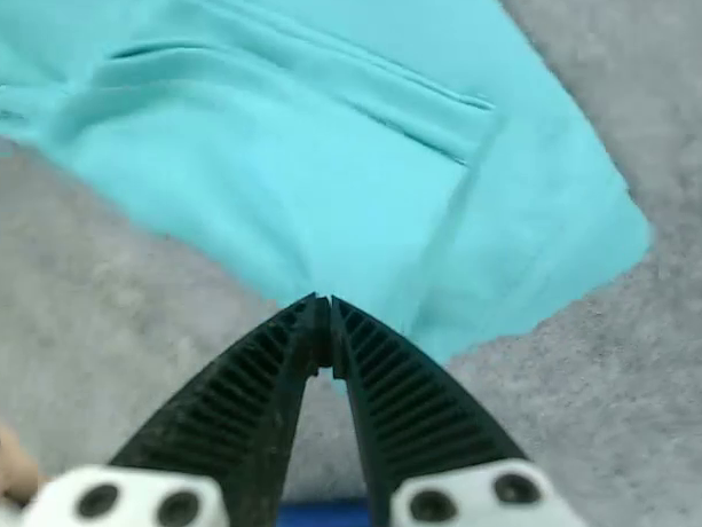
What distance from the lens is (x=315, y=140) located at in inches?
6.63

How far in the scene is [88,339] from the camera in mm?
208

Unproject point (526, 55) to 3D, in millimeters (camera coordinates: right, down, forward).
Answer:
(52, -62, 155)

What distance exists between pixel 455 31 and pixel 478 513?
13.1 centimetres

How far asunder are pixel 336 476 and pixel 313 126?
6.35 inches

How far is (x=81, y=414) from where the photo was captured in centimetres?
22.7

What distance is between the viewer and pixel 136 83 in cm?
16.3

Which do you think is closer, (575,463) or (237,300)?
(237,300)

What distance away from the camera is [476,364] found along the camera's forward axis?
0.21 m

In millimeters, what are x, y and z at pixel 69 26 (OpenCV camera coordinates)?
(-85, -72, 155)

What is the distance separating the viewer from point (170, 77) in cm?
16.3

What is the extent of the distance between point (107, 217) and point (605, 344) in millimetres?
193

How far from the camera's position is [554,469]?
0.781 feet

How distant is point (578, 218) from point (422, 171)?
55 mm

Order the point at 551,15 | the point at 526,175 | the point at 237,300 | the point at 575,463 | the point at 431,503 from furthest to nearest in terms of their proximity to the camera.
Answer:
1. the point at 575,463
2. the point at 237,300
3. the point at 526,175
4. the point at 551,15
5. the point at 431,503

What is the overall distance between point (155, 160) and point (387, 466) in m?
0.13

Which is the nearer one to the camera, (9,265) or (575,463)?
(9,265)

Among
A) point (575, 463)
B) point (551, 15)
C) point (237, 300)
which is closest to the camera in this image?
point (551, 15)

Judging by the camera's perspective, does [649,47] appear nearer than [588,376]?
Yes

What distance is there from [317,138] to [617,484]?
0.21 meters

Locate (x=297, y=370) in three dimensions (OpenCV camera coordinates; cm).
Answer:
(-1.2, 2.3, 11.4)

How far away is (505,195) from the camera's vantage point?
0.17 metres

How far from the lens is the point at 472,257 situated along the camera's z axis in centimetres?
18.2
